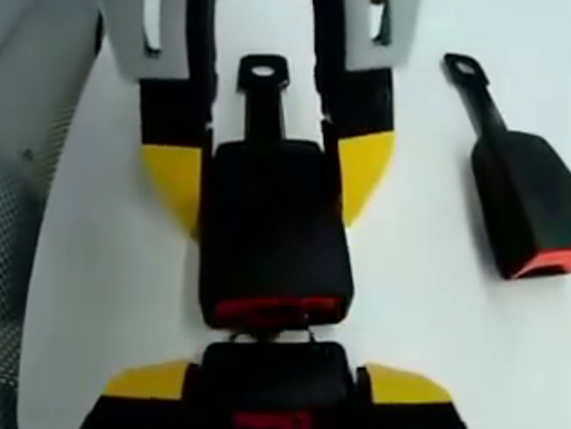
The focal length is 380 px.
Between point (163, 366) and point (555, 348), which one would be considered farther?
point (555, 348)

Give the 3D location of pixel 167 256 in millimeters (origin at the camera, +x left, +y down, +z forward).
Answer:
(48, 17, 149)

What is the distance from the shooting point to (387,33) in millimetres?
103

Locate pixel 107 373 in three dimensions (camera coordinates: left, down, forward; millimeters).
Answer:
(65, 60, 123)

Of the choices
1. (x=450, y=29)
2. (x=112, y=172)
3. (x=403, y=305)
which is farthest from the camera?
(x=450, y=29)

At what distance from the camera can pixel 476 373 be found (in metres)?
0.131

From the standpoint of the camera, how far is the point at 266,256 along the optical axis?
0.122 m

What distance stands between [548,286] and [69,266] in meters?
0.218

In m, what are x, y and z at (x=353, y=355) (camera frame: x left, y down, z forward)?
(-0.025, 0.052, 0.134)

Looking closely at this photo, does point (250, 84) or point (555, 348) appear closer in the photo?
point (555, 348)

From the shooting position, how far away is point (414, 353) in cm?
13.5

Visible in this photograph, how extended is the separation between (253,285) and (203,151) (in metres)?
0.047

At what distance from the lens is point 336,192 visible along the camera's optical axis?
0.454 ft

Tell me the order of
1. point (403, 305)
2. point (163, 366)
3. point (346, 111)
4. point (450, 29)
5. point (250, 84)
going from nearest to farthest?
point (163, 366), point (346, 111), point (403, 305), point (250, 84), point (450, 29)

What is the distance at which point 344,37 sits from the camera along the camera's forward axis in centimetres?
10.2

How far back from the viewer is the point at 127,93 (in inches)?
7.63

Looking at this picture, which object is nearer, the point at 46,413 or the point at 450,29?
the point at 46,413

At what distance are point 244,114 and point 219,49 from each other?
0.068 metres

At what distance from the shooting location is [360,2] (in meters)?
0.095

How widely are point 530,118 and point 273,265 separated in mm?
201

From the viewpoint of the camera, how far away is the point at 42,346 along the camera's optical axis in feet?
0.408

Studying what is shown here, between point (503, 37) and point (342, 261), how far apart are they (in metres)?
0.266

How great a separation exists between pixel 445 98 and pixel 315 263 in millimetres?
147
